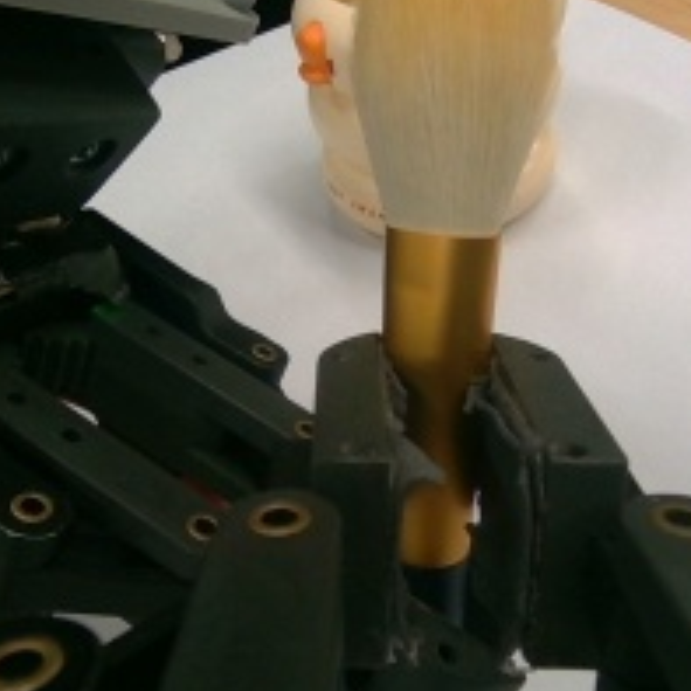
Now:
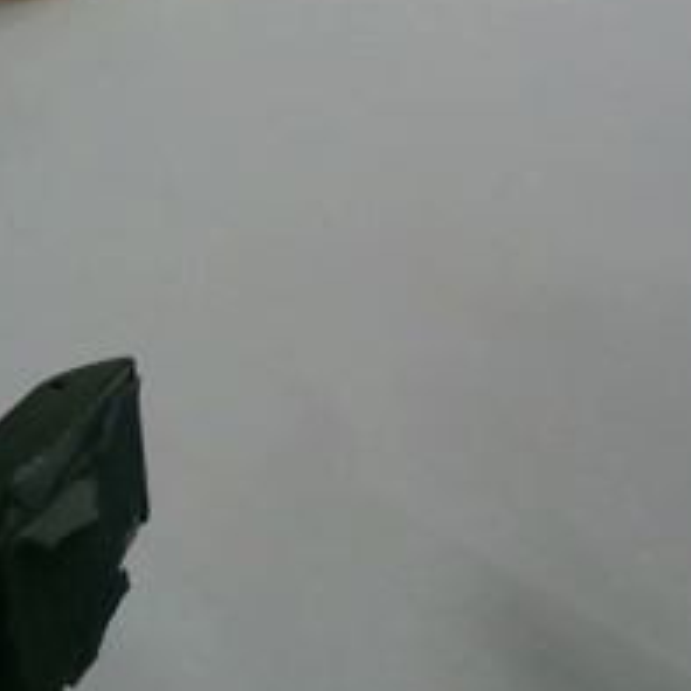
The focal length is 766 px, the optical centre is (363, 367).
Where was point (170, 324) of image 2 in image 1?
out of view
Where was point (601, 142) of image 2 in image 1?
out of view
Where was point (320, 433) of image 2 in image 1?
out of view
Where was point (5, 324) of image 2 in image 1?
out of view
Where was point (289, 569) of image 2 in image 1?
out of view
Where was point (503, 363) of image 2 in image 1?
out of view
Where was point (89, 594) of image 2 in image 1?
on the gripper
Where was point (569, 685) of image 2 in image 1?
out of view
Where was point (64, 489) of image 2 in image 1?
on the gripper
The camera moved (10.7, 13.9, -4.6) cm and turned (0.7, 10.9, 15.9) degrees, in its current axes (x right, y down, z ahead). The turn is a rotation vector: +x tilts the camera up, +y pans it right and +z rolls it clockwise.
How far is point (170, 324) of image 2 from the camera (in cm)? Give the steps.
Same point in image 1: out of view, so can't triangulate
Depth by eye: about 21.0 cm
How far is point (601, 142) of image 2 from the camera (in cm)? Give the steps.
Same point in image 1: out of view, so can't triangulate
Depth by eye: about 22.4 cm
